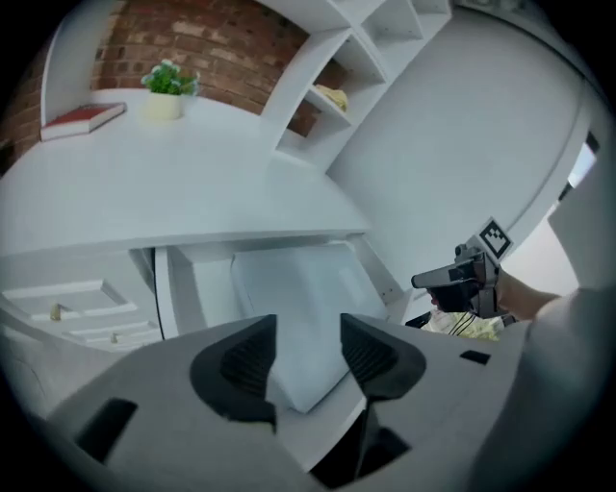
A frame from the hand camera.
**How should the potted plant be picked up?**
Gently by its pot, kept upright

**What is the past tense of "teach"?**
Taught

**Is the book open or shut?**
Shut

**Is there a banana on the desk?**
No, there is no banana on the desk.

**How far is the panel near (x=299, y=293) from where the picture was taken?**
23.6 cm.

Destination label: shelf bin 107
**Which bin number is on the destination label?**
Bin 107

